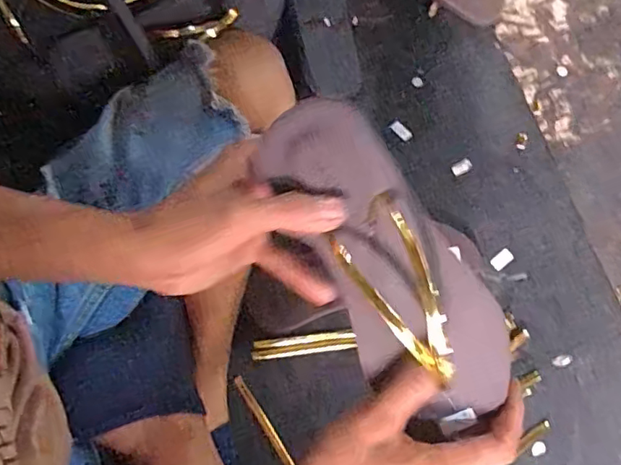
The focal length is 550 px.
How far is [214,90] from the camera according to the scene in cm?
51.5

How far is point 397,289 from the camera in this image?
34.8cm

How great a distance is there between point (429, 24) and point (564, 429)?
1.598ft

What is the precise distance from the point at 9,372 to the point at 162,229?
152mm

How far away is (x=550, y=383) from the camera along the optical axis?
554mm

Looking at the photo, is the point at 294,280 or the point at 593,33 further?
the point at 593,33

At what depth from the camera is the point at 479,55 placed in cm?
66.6

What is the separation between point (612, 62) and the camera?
66.3 cm

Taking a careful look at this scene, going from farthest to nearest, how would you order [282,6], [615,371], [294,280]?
[282,6], [615,371], [294,280]

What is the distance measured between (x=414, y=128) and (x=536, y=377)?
0.307 meters

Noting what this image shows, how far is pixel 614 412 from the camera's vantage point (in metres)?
0.546

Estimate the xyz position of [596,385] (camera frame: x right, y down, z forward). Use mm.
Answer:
(296, 158, 555)

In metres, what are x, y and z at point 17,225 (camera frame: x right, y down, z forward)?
(-0.177, -0.004, 0.346)

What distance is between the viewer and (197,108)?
522 mm

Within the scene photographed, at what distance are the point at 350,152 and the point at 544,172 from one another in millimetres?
384

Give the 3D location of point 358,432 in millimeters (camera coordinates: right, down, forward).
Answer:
(30, 123, 339)

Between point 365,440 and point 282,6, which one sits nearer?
point 365,440

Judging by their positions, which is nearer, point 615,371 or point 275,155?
point 275,155

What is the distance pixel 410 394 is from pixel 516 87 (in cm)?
46.5

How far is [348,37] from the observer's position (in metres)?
0.649

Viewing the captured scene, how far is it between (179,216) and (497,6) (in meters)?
0.528

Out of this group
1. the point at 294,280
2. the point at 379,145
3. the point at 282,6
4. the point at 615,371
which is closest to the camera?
the point at 379,145

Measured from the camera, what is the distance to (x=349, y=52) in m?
0.647
